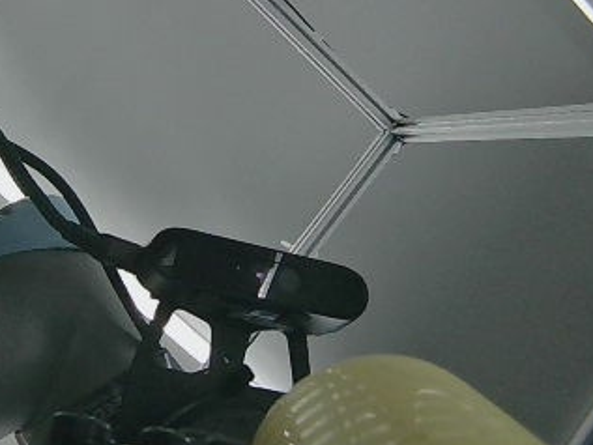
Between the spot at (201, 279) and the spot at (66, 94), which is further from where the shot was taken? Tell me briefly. Farther: the spot at (66, 94)
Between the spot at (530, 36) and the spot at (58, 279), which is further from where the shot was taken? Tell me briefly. Farther: the spot at (530, 36)
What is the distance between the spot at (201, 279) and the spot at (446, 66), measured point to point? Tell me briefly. I get 270cm.
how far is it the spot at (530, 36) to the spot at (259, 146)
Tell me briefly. The distance is about 105cm.
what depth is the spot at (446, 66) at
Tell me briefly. The depth is 293cm.
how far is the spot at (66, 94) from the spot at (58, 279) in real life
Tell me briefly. 215cm
